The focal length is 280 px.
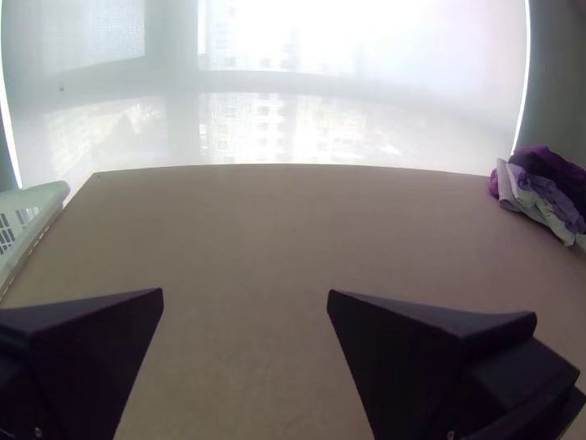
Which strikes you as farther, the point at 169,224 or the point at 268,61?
the point at 268,61

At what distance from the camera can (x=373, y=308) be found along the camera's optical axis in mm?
79

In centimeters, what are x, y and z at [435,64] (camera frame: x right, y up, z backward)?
(43.9, 44.7, -65.9)

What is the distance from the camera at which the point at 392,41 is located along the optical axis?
0.609m

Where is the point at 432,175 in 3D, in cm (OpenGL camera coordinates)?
(36.3, 11.2, -65.3)

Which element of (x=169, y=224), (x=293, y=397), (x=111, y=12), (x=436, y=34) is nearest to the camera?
(x=293, y=397)

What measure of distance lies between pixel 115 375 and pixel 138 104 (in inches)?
26.62

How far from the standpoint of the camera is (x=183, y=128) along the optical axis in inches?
24.35

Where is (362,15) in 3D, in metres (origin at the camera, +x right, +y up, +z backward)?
(0.203, 0.513, -0.564)

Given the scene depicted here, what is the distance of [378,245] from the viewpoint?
36.4cm

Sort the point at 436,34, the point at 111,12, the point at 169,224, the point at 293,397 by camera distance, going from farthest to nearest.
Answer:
the point at 436,34 > the point at 111,12 > the point at 169,224 > the point at 293,397

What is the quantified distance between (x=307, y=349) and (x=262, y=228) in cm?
18.7

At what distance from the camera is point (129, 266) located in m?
0.274

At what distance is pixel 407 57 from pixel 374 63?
112mm

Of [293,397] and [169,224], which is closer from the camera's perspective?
[293,397]

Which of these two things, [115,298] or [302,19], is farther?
[302,19]

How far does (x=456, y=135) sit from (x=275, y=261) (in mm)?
811

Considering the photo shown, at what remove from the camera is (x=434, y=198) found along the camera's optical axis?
529 millimetres

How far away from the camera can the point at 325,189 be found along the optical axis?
49.9 cm

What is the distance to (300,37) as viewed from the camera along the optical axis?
57.0cm

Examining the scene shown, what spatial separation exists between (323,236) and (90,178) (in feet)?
1.560

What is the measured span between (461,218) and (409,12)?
22.49 inches

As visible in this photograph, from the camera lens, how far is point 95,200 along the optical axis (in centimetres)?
39.0
